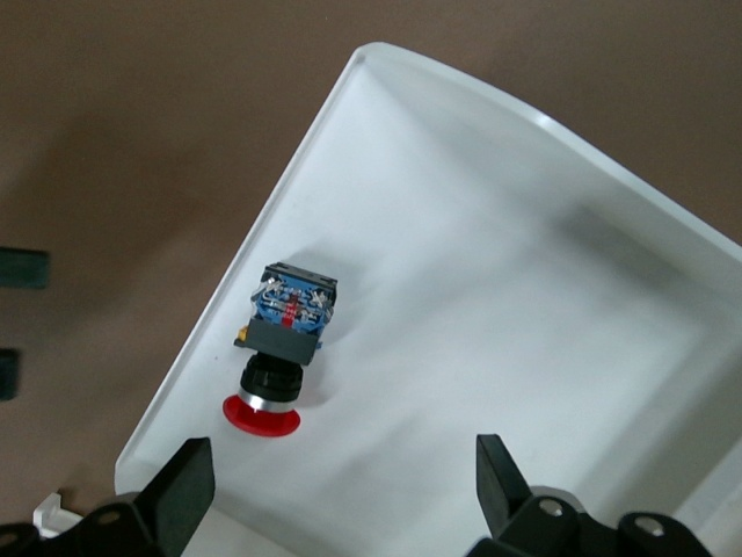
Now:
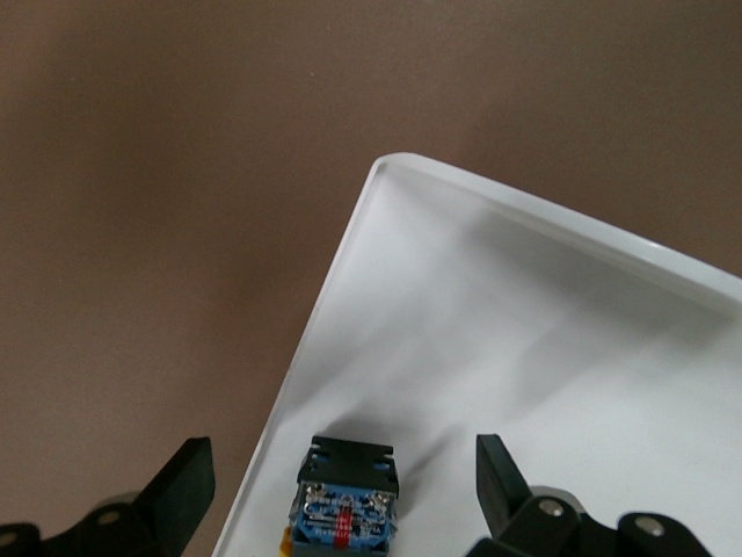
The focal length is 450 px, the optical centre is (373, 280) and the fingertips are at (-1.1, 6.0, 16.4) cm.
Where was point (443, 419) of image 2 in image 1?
[380, 264]
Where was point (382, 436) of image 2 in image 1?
[330, 270]
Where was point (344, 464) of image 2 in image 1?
[298, 273]
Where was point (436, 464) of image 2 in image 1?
[369, 298]
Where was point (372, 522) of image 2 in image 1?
[311, 311]
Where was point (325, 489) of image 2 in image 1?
[281, 280]
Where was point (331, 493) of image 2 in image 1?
[284, 284]
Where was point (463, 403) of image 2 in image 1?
[398, 259]
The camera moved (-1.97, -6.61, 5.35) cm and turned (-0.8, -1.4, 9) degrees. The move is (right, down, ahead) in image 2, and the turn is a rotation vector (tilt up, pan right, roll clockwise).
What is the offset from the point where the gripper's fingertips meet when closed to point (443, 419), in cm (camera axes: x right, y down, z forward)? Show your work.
Same point in image 1: (380, 264)
Lens distortion: small
With the camera's turn undone = (380, 264) rotated by (0.8, 1.4, -9) degrees = (388, 256)
Disparity in y = 256 - 419 = -163 px
Pixels from centre = 256 - 280 = -24 px
Depth = (focal length * move down - pixels from centre * move ahead) / disparity = (450 * (-6.61) - (-24) * 5.35) / (-163) = (-2974.5 - (-128.4)) / (-163) = -2846.1 / (-163) = 17.5 cm
Right of the camera = (x - centre x) * depth / focal length = (443 - 373) * 17.5 / 450 = 2.7 cm
Down from the camera = (y - centre y) * depth / focal length = (419 - 280) * 17.5 / 450 = 5.4 cm
From the fingertips = (right, down, depth) - fingertips = (2.7, 5.4, 17.5) - (-1.1, 6.0, 16.4) = (3.8, -0.6, 1.1) cm
Between the fingers? maybe
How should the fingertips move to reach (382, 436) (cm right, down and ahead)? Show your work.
Same point in image 1: (330, 270)
Lens distortion: small
With the camera's turn undone = (330, 270) rotated by (0.8, 1.4, -9) degrees = (339, 270)
Disparity in y = 270 - 436 = -166 px
Pixels from centre = 270 - 280 = -10 px
Depth = (focal length * move down - pixels from centre * move ahead) / disparity = (450 * (-6.61) - (-10) * 5.35) / (-166) = (-2974.5 - (-53.5)) / (-166) = -2921 / (-166) = 17.6 cm
Right of the camera = (x - centre x) * depth / focal length = (382 - 373) * 17.6 / 450 = 0.4 cm
Down from the camera = (y - centre y) * depth / focal length = (436 - 280) * 17.6 / 450 = 6.1 cm
From the fingertips = (right, down, depth) - fingertips = (0.4, 6.1, 17.6) - (-1.1, 6.0, 16.4) = (1.5, 0.1, 1.2) cm
Between the fingers? maybe
